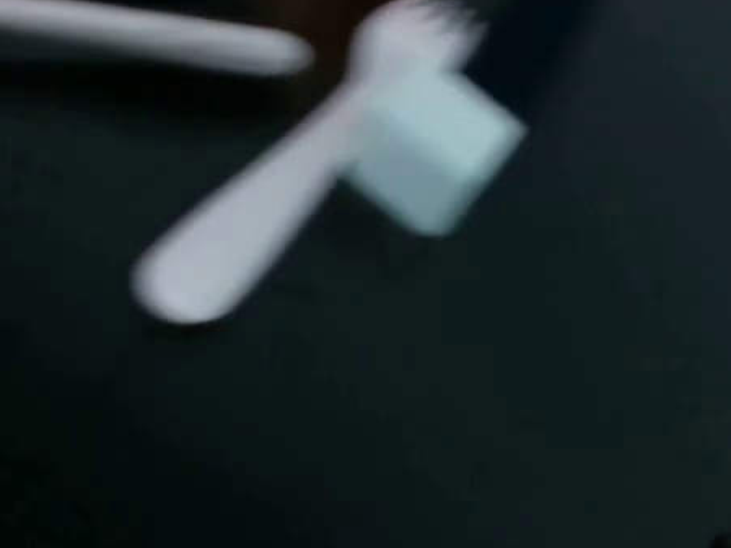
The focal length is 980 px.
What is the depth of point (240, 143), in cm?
27.4
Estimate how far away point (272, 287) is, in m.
0.26
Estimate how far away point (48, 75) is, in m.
0.26
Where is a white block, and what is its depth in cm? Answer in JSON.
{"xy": [433, 139], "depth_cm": 26.3}
